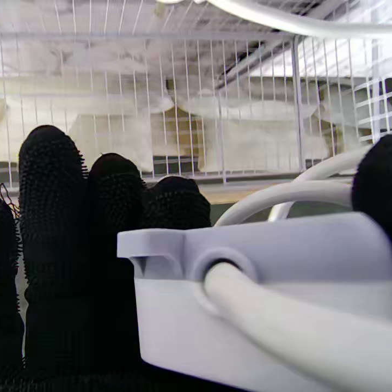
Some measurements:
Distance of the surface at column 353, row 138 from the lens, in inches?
around 39.7 inches

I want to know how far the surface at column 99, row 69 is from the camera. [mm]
around 410 millimetres

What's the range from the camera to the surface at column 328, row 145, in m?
around 0.959 metres

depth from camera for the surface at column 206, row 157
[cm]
around 81.1 centimetres

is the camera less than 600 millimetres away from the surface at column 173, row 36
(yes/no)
yes

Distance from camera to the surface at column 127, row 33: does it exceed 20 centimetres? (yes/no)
yes

